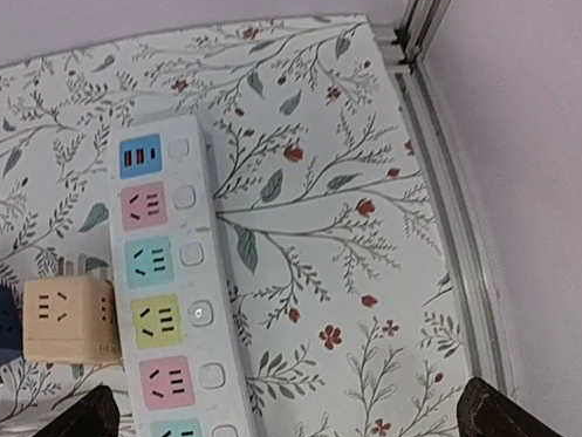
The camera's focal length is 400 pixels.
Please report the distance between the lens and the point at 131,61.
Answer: Approximately 355 millimetres
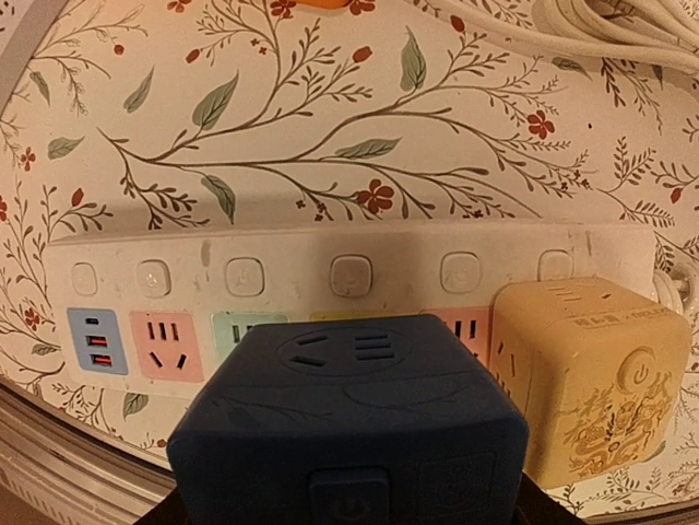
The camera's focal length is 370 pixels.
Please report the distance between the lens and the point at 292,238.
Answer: Approximately 138 millimetres
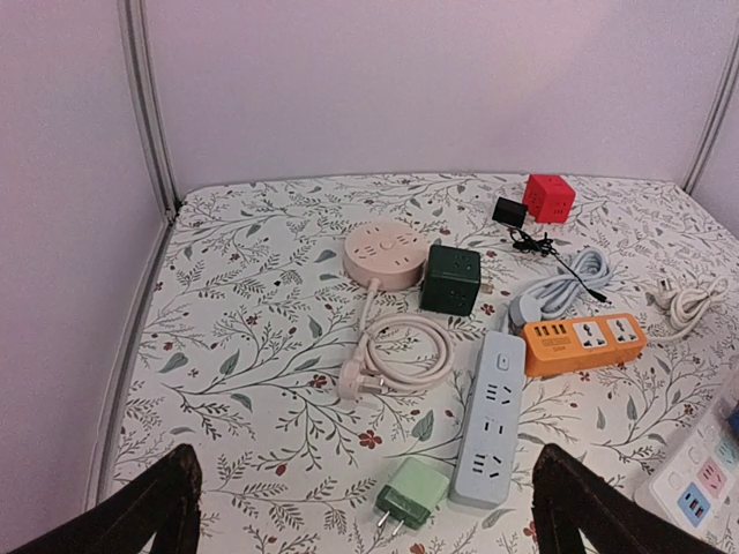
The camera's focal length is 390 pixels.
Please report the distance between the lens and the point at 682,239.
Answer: Approximately 582 millimetres
